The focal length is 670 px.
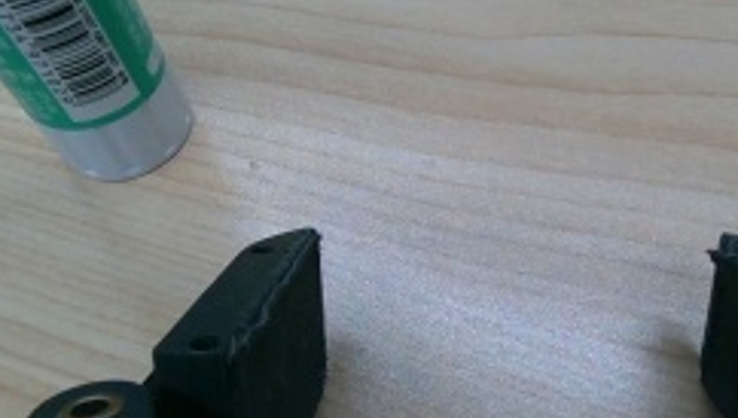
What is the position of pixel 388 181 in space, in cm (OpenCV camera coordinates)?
(0.4, -0.5, 12.5)

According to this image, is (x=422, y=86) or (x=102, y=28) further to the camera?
(x=422, y=86)

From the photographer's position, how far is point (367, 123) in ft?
0.439

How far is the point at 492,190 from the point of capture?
0.122 m

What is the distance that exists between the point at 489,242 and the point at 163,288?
0.057m

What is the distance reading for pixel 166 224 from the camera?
12.5cm

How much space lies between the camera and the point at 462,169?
125 mm

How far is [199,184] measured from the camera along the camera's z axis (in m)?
0.129

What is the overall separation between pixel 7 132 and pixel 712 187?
136 mm

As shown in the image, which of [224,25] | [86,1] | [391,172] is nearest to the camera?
[86,1]

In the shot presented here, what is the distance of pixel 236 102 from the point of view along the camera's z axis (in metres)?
0.140

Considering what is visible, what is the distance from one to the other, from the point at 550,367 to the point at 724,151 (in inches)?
2.26

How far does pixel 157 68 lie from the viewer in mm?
123

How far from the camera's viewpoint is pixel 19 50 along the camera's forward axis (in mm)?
106

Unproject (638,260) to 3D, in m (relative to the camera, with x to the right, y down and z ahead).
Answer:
(0.047, 0.009, 0.110)

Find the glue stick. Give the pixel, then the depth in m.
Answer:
(28,22), 0.102 m

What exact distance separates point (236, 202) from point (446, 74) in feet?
0.164

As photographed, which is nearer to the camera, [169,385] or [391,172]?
[169,385]
